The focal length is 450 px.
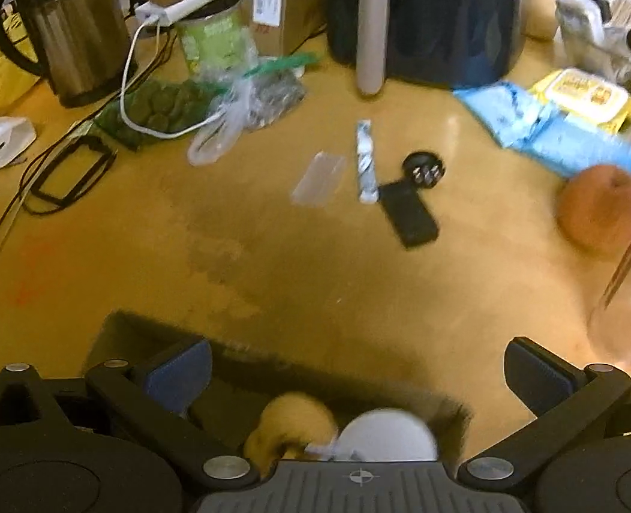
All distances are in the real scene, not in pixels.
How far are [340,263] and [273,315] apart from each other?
7.1cm

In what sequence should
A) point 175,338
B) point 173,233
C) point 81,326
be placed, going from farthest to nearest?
1. point 173,233
2. point 81,326
3. point 175,338

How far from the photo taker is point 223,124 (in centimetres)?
49.1

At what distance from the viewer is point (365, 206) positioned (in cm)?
40.8

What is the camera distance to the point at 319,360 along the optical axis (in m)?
0.324

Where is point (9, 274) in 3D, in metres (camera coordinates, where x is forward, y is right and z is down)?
(0.416, -0.342, 0.025)

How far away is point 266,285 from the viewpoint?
1.212ft

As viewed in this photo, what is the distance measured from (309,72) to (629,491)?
23.51 inches

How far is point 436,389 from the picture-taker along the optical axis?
0.978 ft

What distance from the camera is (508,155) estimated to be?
430 mm

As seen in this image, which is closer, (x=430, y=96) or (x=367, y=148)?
(x=367, y=148)

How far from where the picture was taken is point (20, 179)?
0.515m

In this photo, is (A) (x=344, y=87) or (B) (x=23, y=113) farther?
(B) (x=23, y=113)

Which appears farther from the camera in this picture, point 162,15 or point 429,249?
point 162,15

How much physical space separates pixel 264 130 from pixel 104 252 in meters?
0.224

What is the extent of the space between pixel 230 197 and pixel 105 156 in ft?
0.657

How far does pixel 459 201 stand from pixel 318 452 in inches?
10.85

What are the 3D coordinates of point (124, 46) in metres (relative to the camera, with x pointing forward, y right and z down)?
(0.617, -0.314, -0.327)

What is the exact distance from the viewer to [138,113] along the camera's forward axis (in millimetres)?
492

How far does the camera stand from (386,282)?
35.6 centimetres

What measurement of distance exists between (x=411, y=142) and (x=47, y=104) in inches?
24.32

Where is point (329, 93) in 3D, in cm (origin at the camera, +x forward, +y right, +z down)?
(53.0, 1.5, -20.0)

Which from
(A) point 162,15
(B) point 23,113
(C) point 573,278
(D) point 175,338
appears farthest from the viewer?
(B) point 23,113
